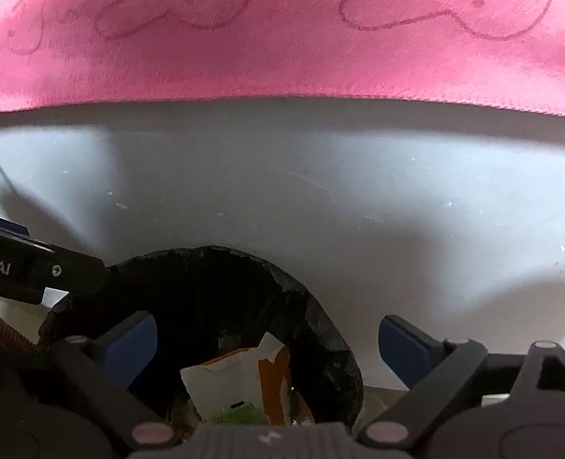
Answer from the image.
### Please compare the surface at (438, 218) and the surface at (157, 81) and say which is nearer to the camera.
The surface at (157, 81)

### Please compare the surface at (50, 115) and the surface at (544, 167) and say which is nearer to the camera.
The surface at (544, 167)

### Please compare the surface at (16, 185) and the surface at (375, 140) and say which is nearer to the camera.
The surface at (375, 140)

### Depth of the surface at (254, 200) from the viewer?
~31.7 cm

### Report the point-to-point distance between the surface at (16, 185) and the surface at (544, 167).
~50.4 cm

